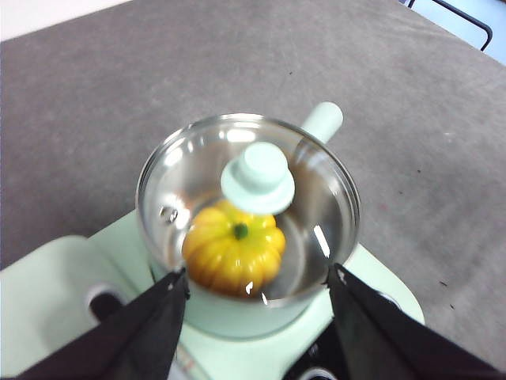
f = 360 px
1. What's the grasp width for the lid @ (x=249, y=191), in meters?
Roughly 0.044 meters.
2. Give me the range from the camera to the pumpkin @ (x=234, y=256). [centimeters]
26.7 centimeters from the camera.
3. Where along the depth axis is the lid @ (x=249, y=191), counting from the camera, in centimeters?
Maybe 23.1 centimeters.
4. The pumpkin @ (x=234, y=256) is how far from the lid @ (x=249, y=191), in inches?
That's roughly 2.4 inches.
